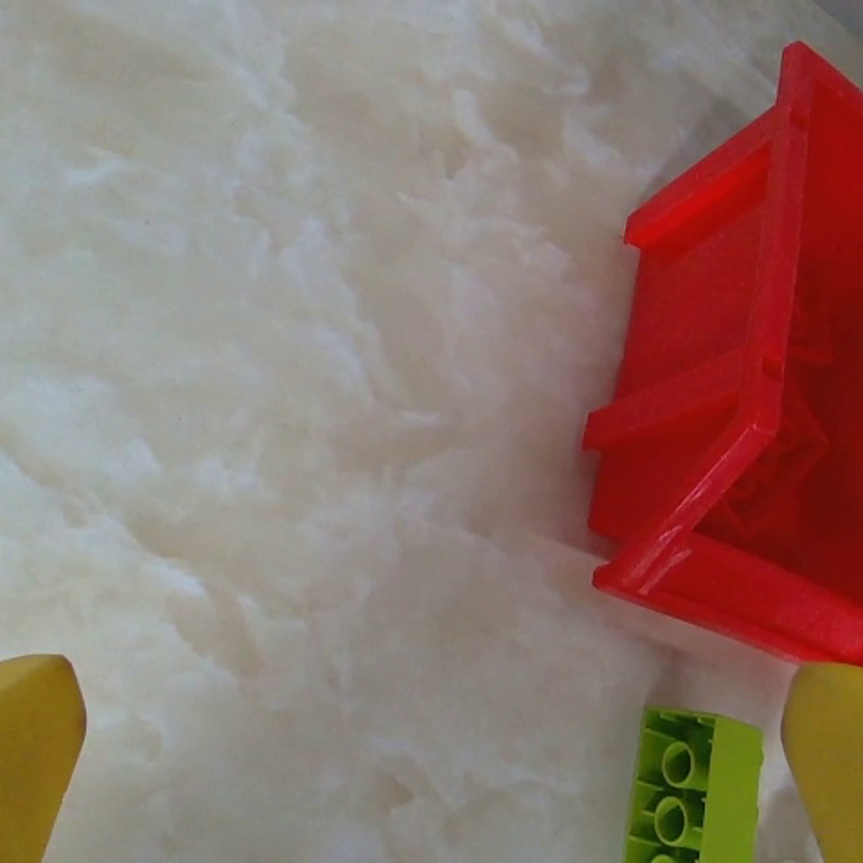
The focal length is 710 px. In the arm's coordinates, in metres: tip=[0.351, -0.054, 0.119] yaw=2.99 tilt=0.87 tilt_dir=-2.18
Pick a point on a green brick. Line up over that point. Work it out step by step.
Green brick: at (700, 759)
Going straight down, the gripper lands at: (242, 676)
Gap right in the image ≈ 0.132 m
Gap up in the image ≈ -0.024 m
Image right, in the arm's axes = (cos(yaw), sin(yaw)) = (cos(2.99), sin(2.99)) = (-0.989, 0.151)
Image up, in the arm's axes = (-sin(yaw), cos(yaw)) = (-0.151, -0.989)
Move = gap right × image right + gap up × image up = 0.132 × (-0.989, 0.151) + (-0.024) × (-0.151, -0.989) = (-0.127, 0.044) m
New position = tip + move = (0.351, -0.054) + (-0.127, 0.044) = (0.224, -0.010) m
Length of the move = √((-0.127)² + 0.044²) = 0.134 m
Already lined up (within 0.02 m)? 0.134 ≥ 0.02, so no
